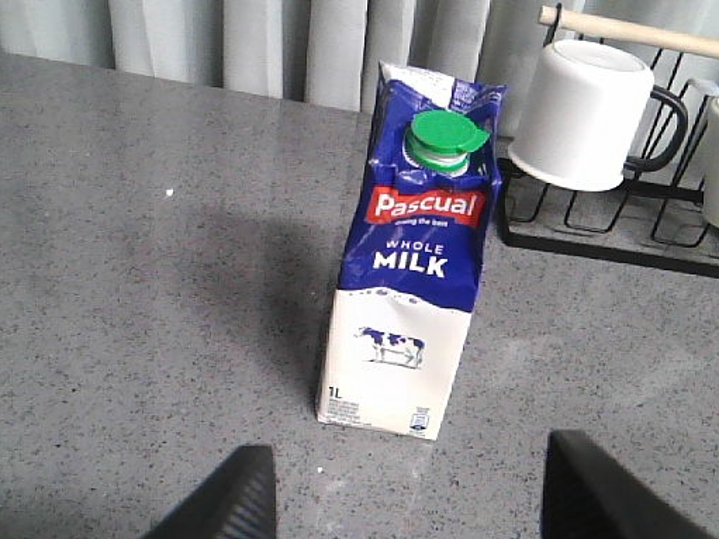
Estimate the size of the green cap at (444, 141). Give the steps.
Actual size ≈ 3.2 cm
Endpoints: (414, 117), (467, 159)
Apparent size = √((467 − 414)² + (159 − 117)²) = 68 px
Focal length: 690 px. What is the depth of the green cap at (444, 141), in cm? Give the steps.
Distance from the camera = focal length × actual size ÷ apparent size = 690 × 3.2 ÷ 68 = 32.5 cm
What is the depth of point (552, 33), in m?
0.543
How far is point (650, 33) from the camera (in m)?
0.546
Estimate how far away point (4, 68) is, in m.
0.661
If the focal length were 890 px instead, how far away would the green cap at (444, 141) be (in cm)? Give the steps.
Distance from the camera = focal length × actual size ÷ apparent size = 890 × 3.2 ÷ 68 = 41.9 cm
